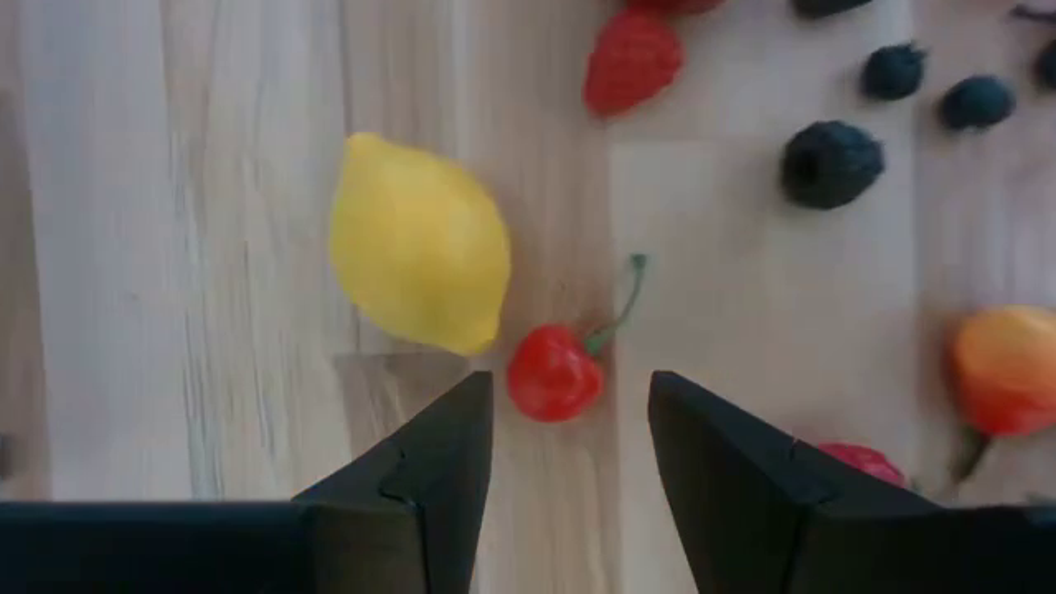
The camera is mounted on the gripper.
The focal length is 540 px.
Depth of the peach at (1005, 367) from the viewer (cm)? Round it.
~13 cm.
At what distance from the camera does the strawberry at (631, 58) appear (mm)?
~136 mm.
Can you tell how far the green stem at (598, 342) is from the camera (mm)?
~154 mm.
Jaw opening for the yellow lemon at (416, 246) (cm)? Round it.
~4 cm.
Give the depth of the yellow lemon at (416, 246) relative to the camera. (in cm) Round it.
~12 cm.
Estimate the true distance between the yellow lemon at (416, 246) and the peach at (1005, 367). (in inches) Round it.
~6 in.
